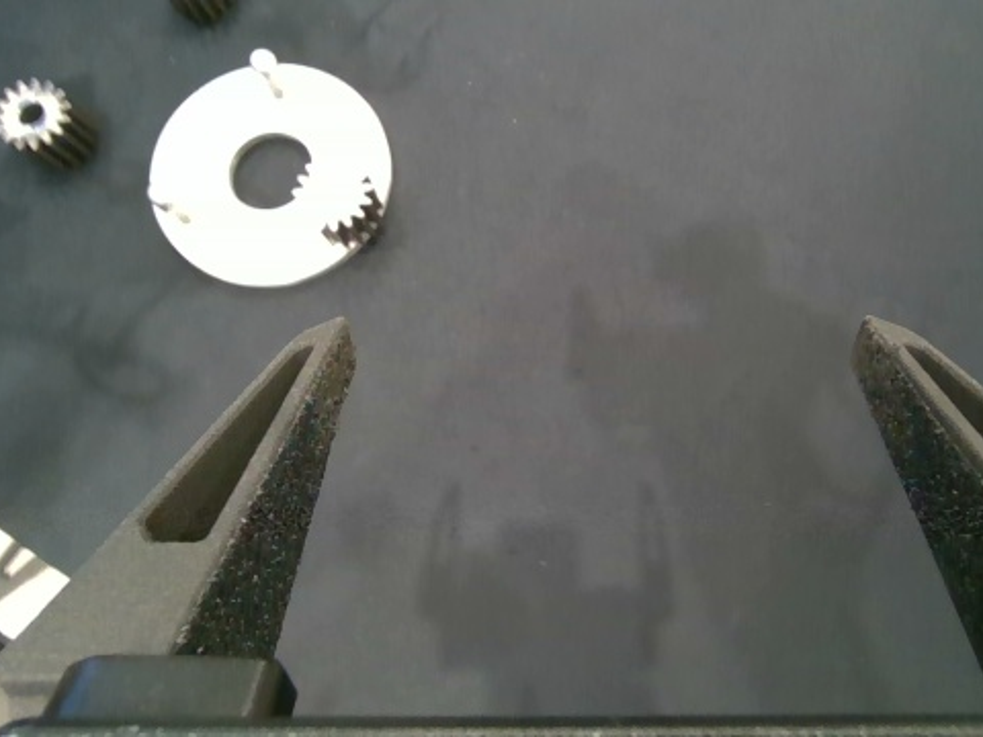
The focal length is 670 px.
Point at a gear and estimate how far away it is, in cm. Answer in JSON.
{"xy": [37, 123], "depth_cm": 37.2}
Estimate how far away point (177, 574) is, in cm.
7.3
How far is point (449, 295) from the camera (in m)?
0.377
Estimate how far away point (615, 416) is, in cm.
36.5
